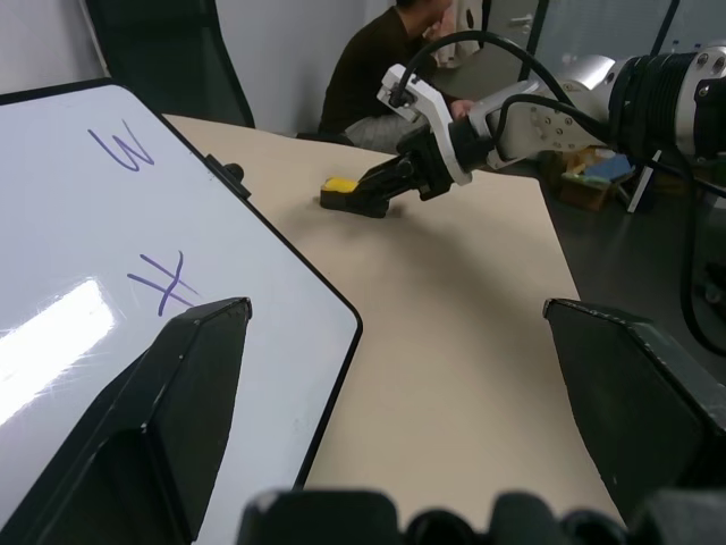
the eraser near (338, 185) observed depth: 46 centimeters.
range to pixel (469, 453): 22 centimeters.
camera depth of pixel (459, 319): 32 centimeters.
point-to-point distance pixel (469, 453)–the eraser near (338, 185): 31 centimeters.
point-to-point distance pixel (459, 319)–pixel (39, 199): 25 centimeters.
